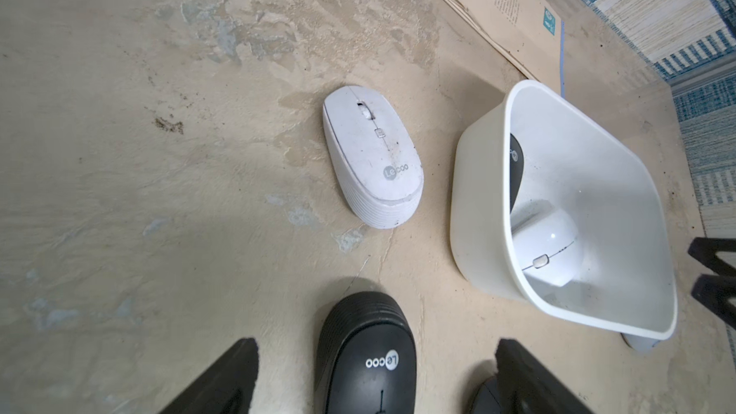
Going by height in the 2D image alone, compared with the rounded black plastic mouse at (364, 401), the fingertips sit higher.
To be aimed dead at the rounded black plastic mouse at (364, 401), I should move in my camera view down.
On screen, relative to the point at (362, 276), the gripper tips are lower.
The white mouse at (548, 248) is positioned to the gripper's right.
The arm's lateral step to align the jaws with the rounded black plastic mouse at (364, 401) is 0.9 cm left.
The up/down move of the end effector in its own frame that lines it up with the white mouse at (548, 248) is 6.0 cm down.
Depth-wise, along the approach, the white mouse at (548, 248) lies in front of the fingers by 13.5 cm.
